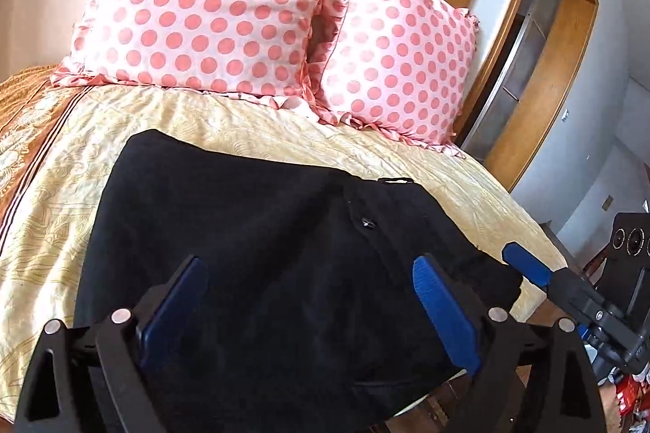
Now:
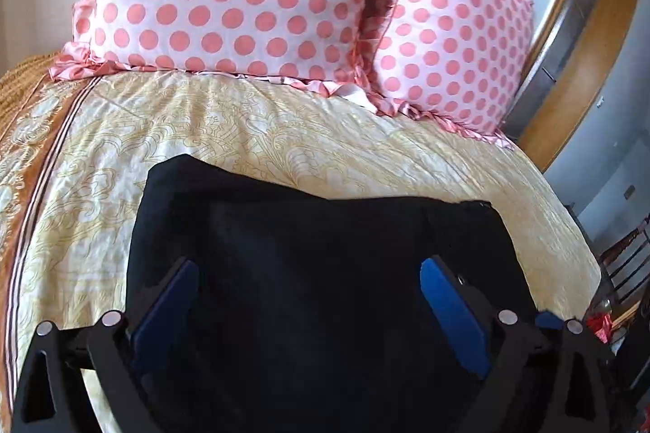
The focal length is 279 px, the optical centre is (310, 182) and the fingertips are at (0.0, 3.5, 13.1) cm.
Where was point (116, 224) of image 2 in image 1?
[98, 177]
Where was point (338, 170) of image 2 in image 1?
[275, 156]
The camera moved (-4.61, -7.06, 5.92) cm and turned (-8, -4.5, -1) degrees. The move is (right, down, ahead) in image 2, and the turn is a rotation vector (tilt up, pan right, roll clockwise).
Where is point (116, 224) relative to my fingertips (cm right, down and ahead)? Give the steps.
Same point in image 1: (98, 177)
Lens distortion: too large to triangulate
Depth ≈ 16.7 cm
Right of the camera ≈ -14.3 cm
Down from the camera ≈ 3.1 cm
Offset = (right, down, depth) - fingertips = (-14.3, 3.1, 16.7) - (0.0, 3.5, 13.1) = (-14.3, -0.4, 3.6) cm
If I closed now, would that point be between the fingertips? no
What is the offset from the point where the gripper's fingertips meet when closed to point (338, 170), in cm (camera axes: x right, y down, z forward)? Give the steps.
Same point in image 1: (275, 156)
Lens distortion: small
With the camera's turn undone = (275, 156) rotated by (8, 4.5, 1) degrees = (297, 116)
Shift in y = 116 - 170 = -54 px
Pixels from centre = 116 - 182 = -66 px
Depth = (focal length · move down - pixels from centre · move ahead) / shift = (279 · (-7.06) - (-66) · 5.92) / (-54) = (-1969.74 - (-390.72)) / (-54) = -1579.02 / (-54) = 29.2 cm
Right of the camera = (x - centre x) · depth / focal length = (338 - 310) · 29.2 / 279 = 2.9 cm
Down from the camera = (y - centre y) · depth / focal length = (170 - 182) · 29.2 / 279 = -1.3 cm
Offset = (right, down, depth) - fingertips = (2.9, -1.3, 29.2) - (0.0, 3.5, 13.1) = (2.9, -4.8, 16.1) cm
If I closed now, would that point be between the fingertips? no
